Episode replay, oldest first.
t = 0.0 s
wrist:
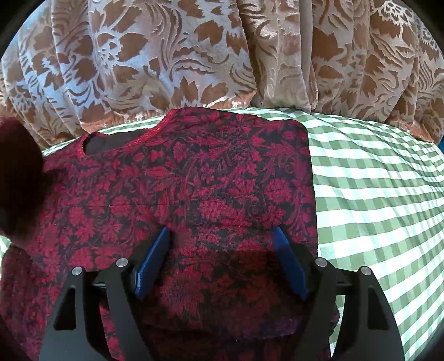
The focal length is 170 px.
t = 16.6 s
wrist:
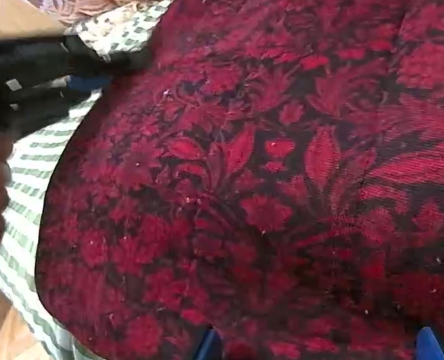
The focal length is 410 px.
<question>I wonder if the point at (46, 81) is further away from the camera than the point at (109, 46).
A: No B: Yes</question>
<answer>A: No</answer>
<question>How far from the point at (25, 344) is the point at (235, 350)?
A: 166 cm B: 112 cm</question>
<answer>A: 166 cm</answer>
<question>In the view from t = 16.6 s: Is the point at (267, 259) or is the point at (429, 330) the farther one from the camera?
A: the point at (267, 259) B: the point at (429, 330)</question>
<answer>A: the point at (267, 259)</answer>
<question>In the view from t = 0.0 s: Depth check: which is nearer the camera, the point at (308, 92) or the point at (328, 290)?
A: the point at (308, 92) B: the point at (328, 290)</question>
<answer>B: the point at (328, 290)</answer>
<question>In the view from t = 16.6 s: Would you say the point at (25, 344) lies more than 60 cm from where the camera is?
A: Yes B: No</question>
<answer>A: Yes</answer>
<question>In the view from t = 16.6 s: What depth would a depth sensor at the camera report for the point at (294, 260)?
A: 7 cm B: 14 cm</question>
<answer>B: 14 cm</answer>
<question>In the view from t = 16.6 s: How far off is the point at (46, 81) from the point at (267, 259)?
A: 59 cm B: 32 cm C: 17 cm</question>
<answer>C: 17 cm</answer>
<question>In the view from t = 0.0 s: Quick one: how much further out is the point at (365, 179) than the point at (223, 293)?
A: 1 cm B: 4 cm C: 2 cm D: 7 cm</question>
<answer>D: 7 cm</answer>
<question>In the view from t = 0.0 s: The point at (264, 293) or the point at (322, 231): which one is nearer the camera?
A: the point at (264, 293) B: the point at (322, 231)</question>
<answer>A: the point at (264, 293)</answer>
